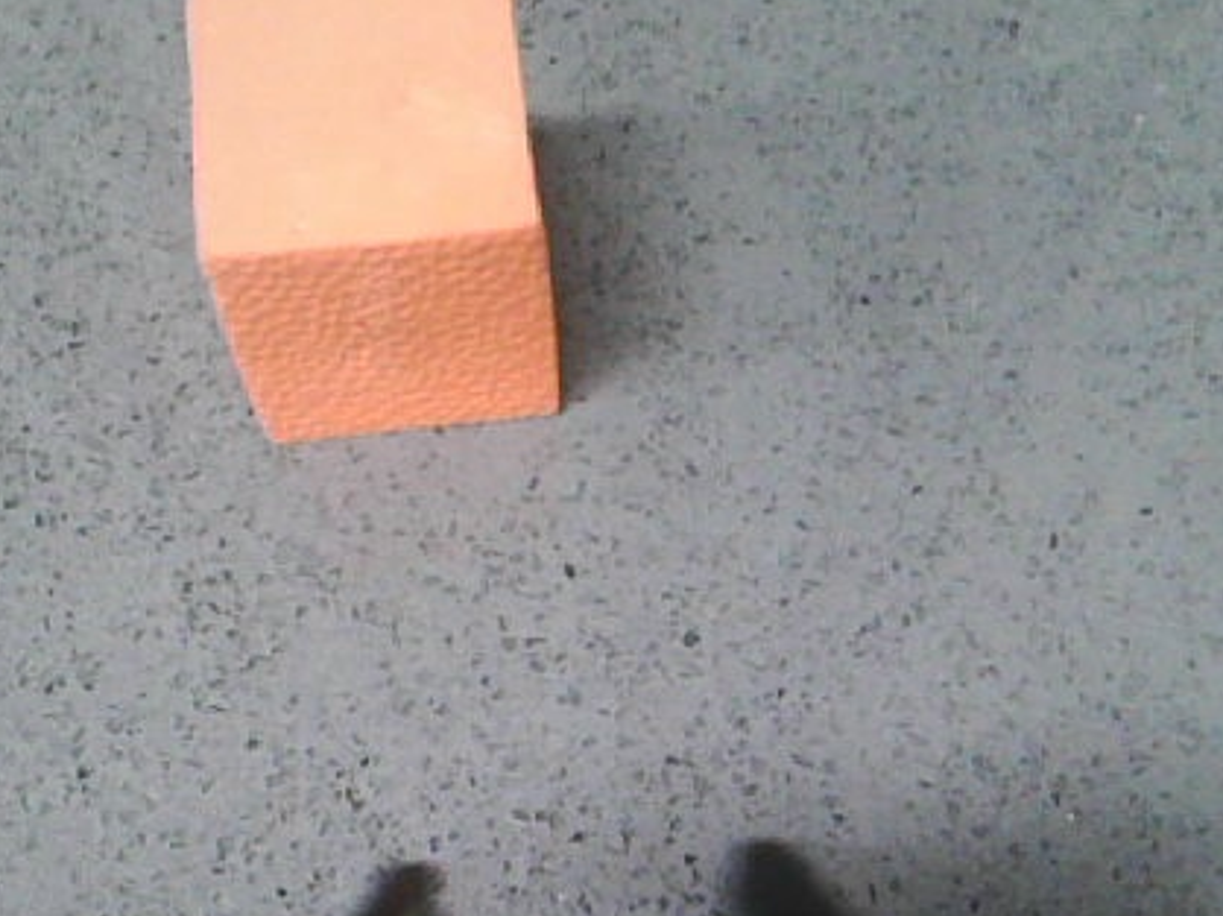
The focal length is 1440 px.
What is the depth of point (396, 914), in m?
0.103
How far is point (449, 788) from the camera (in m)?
0.258
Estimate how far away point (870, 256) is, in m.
0.313
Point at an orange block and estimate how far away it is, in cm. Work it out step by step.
Location: (367, 194)
Endpoints: (198, 221), (533, 185)
Size in the image = sqrt((533 - 198)**2 + (221 - 185)**2) = 337 px
Actual size ~ 5.6 cm
Distance = focal length * actual size / size in the image = 1440 * 5.6 / 337 = 23.9 cm
